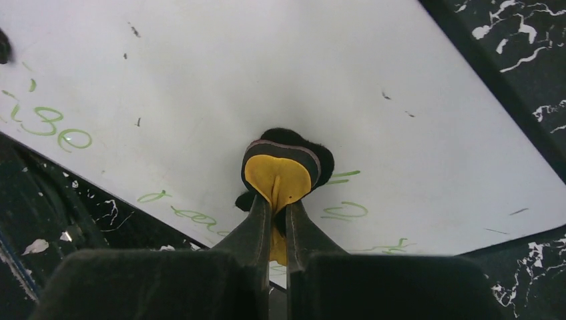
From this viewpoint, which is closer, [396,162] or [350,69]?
[350,69]

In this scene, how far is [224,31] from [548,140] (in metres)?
0.260

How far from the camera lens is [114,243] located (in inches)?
10.69

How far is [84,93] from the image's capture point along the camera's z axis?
0.139m

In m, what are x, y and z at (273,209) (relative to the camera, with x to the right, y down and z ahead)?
(-0.004, 0.019, 0.123)

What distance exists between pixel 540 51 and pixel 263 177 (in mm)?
242

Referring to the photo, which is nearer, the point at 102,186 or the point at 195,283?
the point at 195,283

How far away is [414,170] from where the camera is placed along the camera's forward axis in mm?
135

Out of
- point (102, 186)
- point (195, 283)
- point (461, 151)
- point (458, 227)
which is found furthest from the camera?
point (102, 186)

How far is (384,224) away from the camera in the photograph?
16.3 cm

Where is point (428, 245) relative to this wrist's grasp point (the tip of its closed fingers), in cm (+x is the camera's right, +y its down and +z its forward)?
(9.3, 3.0, 1.9)

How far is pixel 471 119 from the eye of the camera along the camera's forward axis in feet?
0.375

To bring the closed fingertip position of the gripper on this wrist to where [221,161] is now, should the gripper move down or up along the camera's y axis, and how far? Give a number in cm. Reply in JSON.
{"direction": "up", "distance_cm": 1.8}

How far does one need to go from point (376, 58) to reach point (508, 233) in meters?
0.121

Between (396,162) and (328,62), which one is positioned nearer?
(328,62)

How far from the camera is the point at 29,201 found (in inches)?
10.93

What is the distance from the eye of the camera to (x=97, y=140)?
0.524 ft

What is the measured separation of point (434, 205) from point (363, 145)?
53 mm

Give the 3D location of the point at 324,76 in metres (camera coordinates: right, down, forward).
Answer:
(0.016, -0.033, 0.111)

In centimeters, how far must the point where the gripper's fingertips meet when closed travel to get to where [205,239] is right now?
9.2

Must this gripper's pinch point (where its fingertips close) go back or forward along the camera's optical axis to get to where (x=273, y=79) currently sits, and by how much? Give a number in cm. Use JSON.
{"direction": "back", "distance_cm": 3.5}

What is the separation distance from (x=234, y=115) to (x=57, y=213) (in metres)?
0.257

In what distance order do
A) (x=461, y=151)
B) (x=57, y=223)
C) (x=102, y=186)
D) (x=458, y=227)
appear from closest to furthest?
1. (x=461, y=151)
2. (x=458, y=227)
3. (x=102, y=186)
4. (x=57, y=223)

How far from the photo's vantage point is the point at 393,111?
0.386 ft

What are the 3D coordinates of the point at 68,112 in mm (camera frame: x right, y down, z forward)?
(-112, -26, 149)

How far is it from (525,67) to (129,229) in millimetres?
359

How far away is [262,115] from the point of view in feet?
0.413
